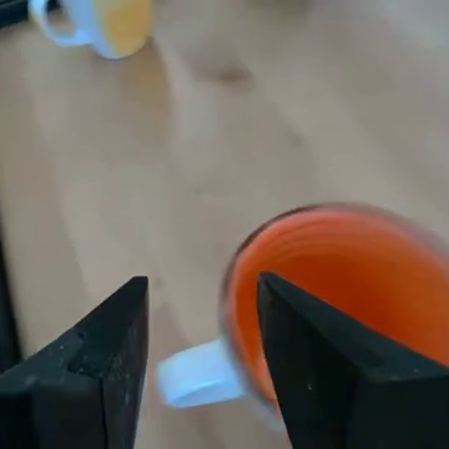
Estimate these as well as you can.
Prompt: How much up-down offset separates the white handle @ (57,39) from the TCP's approach line in the tool frame in cm? Answer in JSON. Use signs: + is up.
Response: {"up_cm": 8.4}

Prompt: Exercise: find the lateral displacement from the fingertips to the white handle @ (57,39). Answer in cm. Answer in JSON. Count right as positive.
Response: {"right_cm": -10.6}

Prompt: How far must the jaws travel forward to reach the level of the white handle @ (57,39) in cm? Answer in JSON.
Response: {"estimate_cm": 29.2}

